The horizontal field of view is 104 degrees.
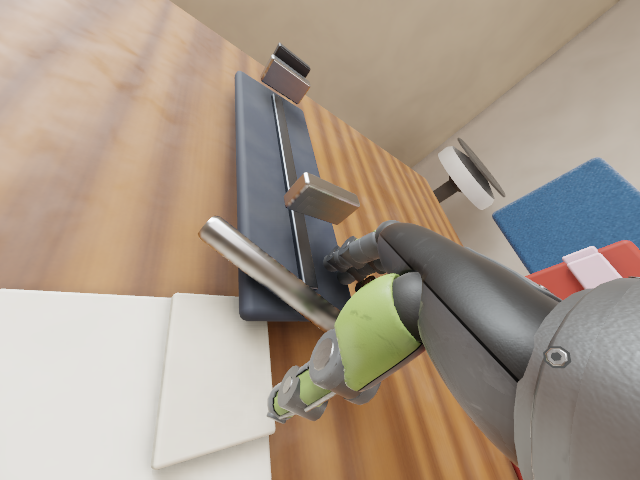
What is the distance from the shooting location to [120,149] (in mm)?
184

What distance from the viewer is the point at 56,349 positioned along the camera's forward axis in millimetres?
111

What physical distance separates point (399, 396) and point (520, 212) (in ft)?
4.114

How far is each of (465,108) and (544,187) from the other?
136.8cm

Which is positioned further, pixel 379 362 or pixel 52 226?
pixel 52 226

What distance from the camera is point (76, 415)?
105 millimetres

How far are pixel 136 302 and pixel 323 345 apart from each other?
0.108 m

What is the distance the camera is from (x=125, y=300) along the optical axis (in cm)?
13.6

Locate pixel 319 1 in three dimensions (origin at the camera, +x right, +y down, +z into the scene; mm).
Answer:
(-3, -1291, 1353)

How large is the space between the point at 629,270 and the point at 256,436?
14.56 inches

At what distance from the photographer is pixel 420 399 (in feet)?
0.817

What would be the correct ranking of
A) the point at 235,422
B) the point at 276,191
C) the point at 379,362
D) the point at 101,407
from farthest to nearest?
the point at 276,191, the point at 235,422, the point at 101,407, the point at 379,362

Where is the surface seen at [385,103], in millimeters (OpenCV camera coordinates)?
(506, -1054, 1929)

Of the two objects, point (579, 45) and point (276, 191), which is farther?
point (579, 45)

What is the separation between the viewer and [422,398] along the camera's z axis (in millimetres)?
252

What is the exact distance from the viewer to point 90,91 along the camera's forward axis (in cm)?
19.3

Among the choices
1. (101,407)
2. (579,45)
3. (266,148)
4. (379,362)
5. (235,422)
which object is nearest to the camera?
(379,362)

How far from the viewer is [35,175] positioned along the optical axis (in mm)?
143

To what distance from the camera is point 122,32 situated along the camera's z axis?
0.249 meters

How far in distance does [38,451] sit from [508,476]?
404 mm

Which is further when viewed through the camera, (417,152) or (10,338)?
(417,152)

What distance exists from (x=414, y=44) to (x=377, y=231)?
2.025 meters

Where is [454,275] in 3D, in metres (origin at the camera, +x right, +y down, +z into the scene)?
(0.040, 0.010, 0.074)
